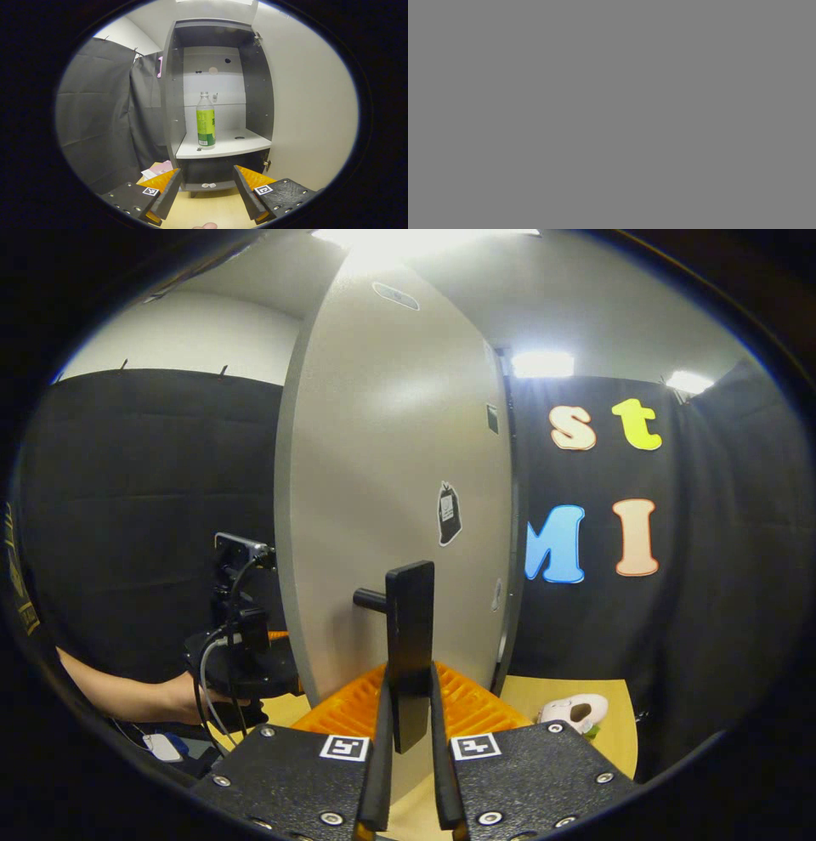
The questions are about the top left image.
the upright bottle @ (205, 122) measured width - 6.1 centimeters.
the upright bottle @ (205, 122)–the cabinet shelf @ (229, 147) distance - 14.3 centimeters.
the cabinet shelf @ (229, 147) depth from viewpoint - 35.1 centimeters.
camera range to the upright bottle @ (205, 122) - 32.9 centimeters.
